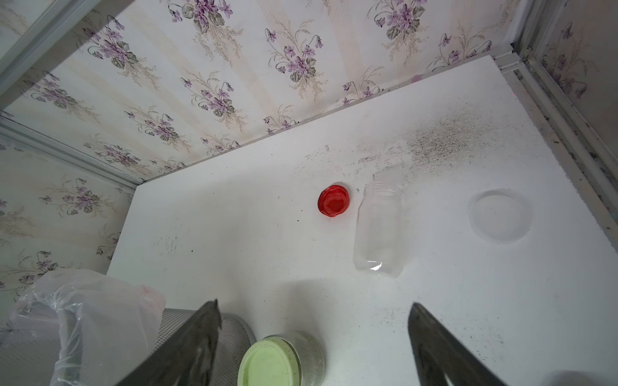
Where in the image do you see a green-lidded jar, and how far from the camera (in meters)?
(277, 361), 0.271 meters

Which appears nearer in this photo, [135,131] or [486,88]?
[486,88]

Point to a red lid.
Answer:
(333, 201)

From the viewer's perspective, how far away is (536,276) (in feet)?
0.924

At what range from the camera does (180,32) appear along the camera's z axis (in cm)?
44.1

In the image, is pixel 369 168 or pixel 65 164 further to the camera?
pixel 65 164

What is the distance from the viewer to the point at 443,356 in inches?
2.64

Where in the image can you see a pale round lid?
(500, 215)

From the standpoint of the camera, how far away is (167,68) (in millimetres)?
497

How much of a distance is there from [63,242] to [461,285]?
100.5 cm

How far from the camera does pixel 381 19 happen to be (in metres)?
0.426

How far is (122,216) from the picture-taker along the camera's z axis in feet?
2.576

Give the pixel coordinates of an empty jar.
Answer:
(377,230)

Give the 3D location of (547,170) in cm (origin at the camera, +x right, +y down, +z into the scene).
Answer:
(35.0, -3.0, 32.0)

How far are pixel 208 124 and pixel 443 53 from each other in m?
0.612

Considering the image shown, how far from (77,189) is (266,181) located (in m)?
0.648

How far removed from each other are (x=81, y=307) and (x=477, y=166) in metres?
0.539

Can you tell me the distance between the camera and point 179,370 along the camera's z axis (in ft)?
0.237

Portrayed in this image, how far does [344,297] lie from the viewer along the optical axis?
0.366 m

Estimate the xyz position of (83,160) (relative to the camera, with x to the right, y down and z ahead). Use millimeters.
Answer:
(-735, -94, 697)

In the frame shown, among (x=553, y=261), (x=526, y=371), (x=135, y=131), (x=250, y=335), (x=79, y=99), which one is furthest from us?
(x=135, y=131)
